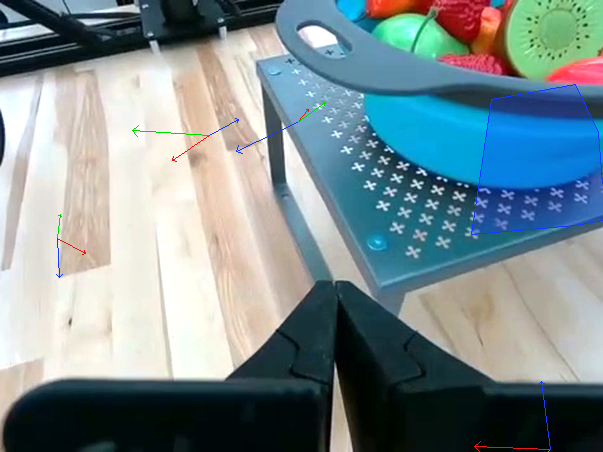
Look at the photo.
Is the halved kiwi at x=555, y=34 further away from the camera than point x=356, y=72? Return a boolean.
True

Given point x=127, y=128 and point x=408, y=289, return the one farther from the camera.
point x=127, y=128

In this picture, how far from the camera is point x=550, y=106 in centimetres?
13.8

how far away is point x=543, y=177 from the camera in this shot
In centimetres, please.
19.2

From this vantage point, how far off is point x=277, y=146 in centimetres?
38.1

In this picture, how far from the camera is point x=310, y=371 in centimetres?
6.1

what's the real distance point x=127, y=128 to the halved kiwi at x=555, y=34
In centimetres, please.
45.2

